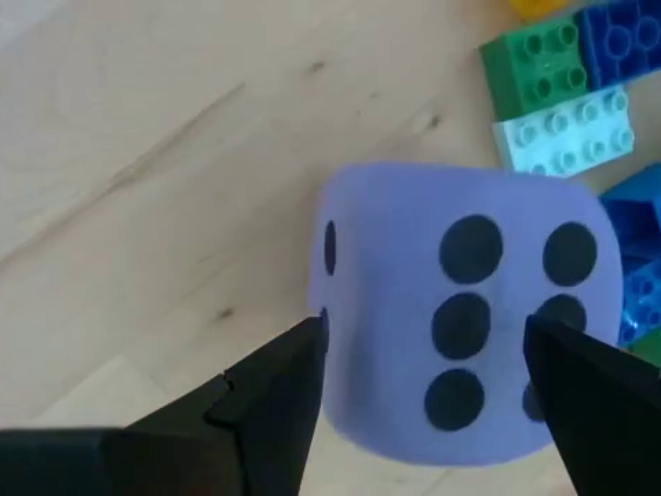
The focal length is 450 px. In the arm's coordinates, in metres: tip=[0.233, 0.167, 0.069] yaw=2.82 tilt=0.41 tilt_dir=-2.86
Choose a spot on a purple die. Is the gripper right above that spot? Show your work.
Purple die: pixel (467, 324)
Where the gripper would land: (422, 330)
Offset right in the picture ≈ 0.007 m
Offset up in the picture ≈ 0.002 m
Picture right, in the arm's axes = (cos(yaw), sin(yaw)) = (cos(2.82), sin(2.82)) = (-0.949, 0.316)
Picture up, in the arm's axes = (-sin(yaw), cos(yaw)) = (-0.316, -0.949)
Move = offset right × picture right + offset up × picture up = 0.007 × (-0.949, 0.316) + 0.002 × (-0.316, -0.949) = (-0.007, 0.000) m
New position = tip + move = (0.233, 0.167) + (-0.007, 0.000) = (0.226, 0.167) m
Distance to move = √((-0.007)² + 0.000²) = 0.007 m
Lined up (within 0.02 m)? 0.007 < 0.02, so yes
